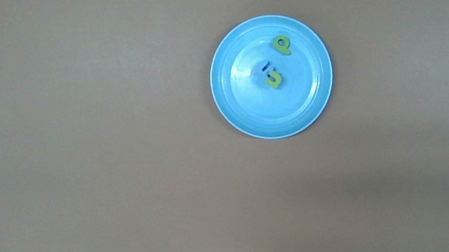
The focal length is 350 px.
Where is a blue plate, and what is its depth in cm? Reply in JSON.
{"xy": [272, 75], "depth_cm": 57.7}
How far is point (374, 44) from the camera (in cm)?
58.5
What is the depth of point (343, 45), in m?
0.59
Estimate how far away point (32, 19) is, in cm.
59.7
